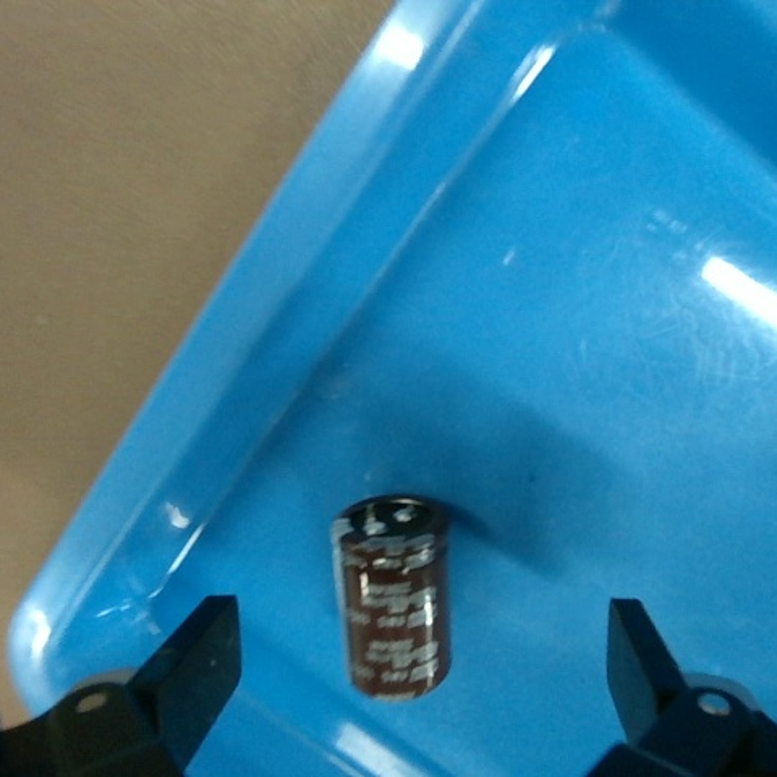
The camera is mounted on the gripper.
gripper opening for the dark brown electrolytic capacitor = 27 millimeters
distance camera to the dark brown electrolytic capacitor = 149 millimeters
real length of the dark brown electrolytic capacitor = 51 millimeters
